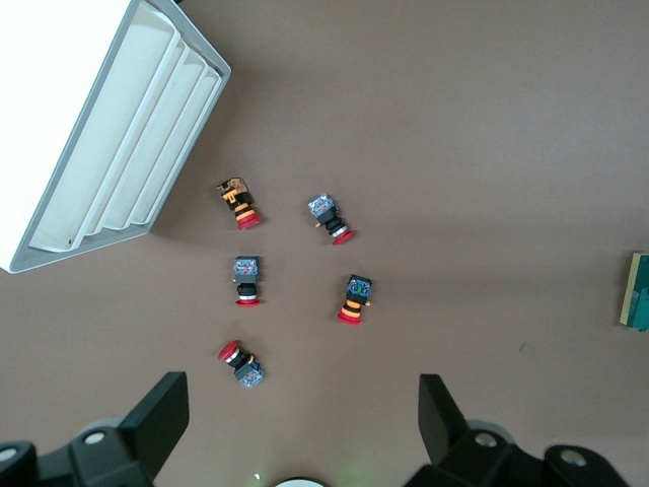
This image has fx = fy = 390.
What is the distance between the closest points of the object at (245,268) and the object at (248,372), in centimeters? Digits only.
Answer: 6
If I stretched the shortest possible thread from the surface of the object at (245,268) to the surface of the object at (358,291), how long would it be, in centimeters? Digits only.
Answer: 13
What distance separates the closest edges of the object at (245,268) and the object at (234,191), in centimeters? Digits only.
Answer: 4
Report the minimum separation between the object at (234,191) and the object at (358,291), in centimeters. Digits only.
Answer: 17
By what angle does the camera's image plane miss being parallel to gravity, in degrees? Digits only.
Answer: 80
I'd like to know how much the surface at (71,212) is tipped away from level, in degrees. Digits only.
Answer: 85
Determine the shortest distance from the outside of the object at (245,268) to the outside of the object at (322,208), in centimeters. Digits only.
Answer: 11
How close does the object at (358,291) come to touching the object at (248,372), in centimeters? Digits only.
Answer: 16
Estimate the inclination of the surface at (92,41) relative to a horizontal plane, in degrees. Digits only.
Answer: 1
